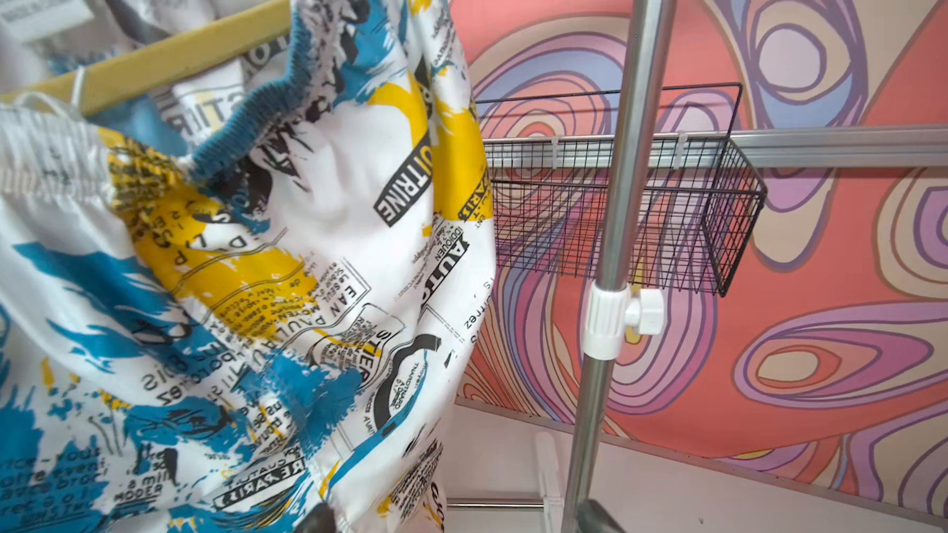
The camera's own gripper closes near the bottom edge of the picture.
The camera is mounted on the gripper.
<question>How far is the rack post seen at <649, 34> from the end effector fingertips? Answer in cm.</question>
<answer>~21.5 centimeters</answer>
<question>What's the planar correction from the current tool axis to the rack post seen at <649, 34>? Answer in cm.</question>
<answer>right by 9.3 centimeters / up by 12.5 centimeters</answer>
